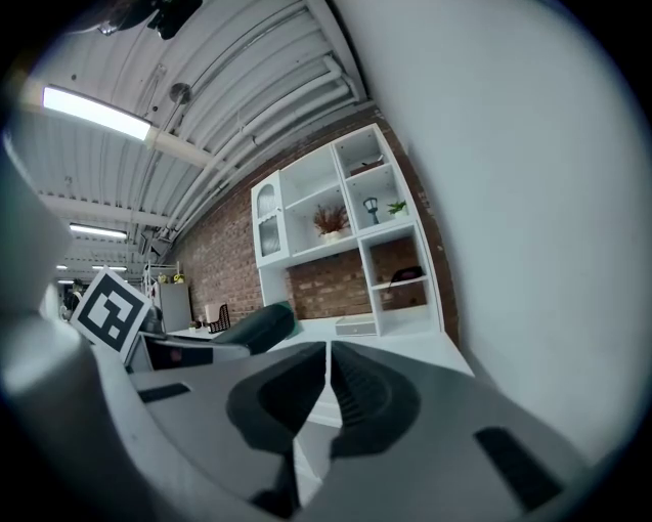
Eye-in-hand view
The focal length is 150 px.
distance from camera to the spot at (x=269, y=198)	39.7 inches
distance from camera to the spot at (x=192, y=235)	90.5 inches
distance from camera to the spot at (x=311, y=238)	44.0 inches
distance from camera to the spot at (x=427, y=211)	34.7 inches
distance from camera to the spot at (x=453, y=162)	17.8 inches
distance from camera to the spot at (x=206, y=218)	82.3 inches
